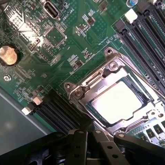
Let me know the depth of pixel column 7, row 51. (Unit: centimetres) A rough figure will do. Tell me briefly.
Somewhere near 13 cm.
What's the depth to the cover at pixel column 100, row 79? (Unit: centimetres) A rough figure will do. Tell me briefly.
Roughly 14 cm from the viewpoint.
Report the depth value at the green board at pixel column 67, row 45. (Unit: centimetres) A rough figure will do. Tell me briefly.
Estimated at 13 cm.
Between the cpu at pixel column 117, row 102 and pixel column 50, row 139, which is at greater depth? Tell me briefly.
The cpu at pixel column 117, row 102, I'd say.
How far back from the lens is pixel column 39, row 149? (Unit: centimetres) A rough figure will do. Tell me briefly.
Depth: 8 cm.
how far away is pixel column 0, row 56 from the camera in this shot
(Unit: centimetres) A rough figure will do. Tell me briefly.
That's 13 cm.
